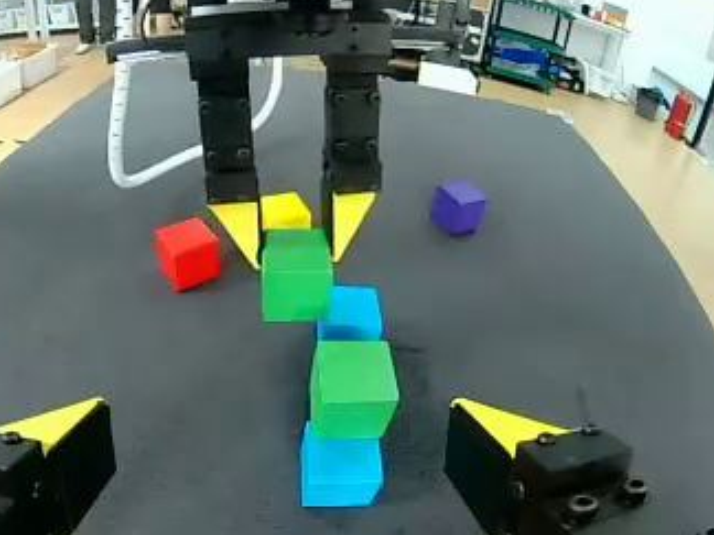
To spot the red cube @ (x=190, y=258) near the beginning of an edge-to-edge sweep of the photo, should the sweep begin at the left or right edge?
left

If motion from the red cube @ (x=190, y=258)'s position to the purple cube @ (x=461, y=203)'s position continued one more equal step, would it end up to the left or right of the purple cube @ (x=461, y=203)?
right

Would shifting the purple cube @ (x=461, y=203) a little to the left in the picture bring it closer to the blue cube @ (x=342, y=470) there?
yes

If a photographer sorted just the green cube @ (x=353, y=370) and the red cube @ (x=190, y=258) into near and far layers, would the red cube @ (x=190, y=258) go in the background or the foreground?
the background

